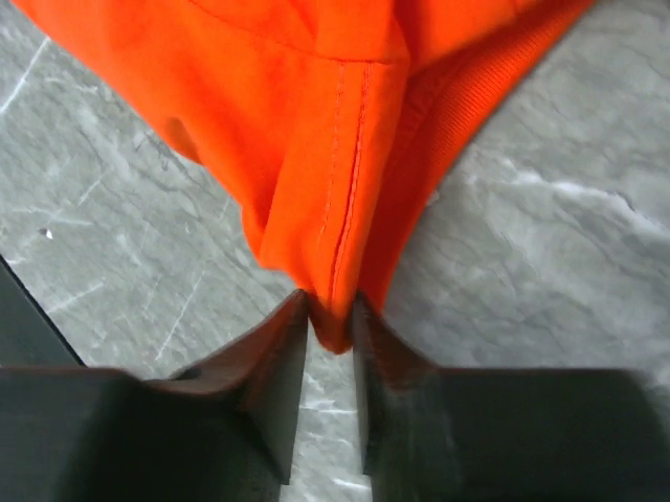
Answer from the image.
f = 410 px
Is my end effector aligned on the orange cloth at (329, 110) inside 30 millimeters? Reply YES or NO. NO
How far away along the pointing direction is the orange cloth from the gripper fingertips? Tell me briefly. About 31 millimeters.
